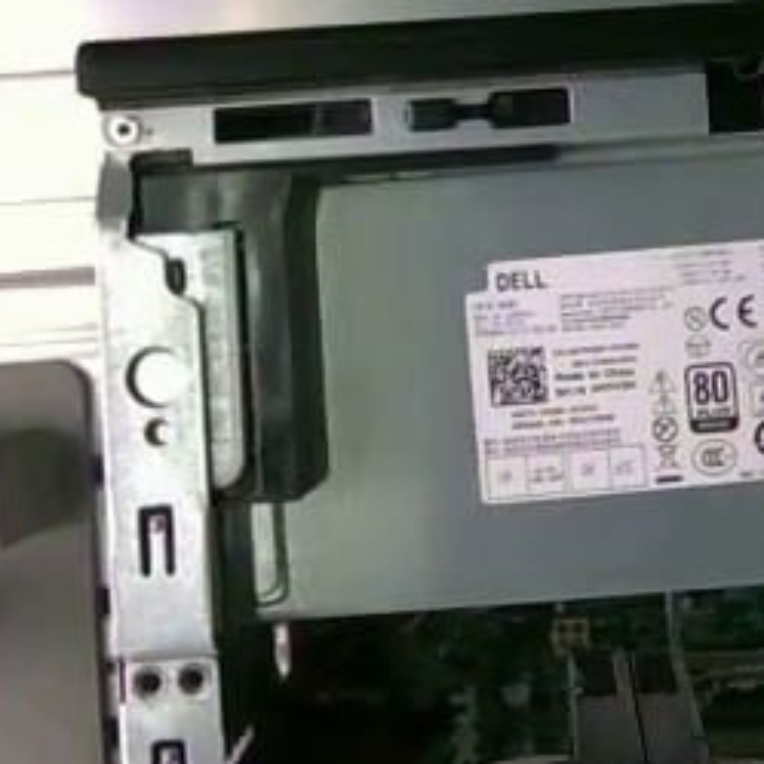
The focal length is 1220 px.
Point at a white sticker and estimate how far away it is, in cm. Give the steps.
Position in the image: (673, 366)
Edge pixels: (678, 249), (699, 485)
Size in pixels = √((699 − 678)² + (485 − 249)²) = 237 px
Real size ≈ 4.2 cm
Distance = focal length × real size / size in pixels = 1220 × 4.2 / 237 = 21.6 cm
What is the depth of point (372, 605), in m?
0.21
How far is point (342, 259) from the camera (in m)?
0.21
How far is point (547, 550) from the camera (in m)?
0.21
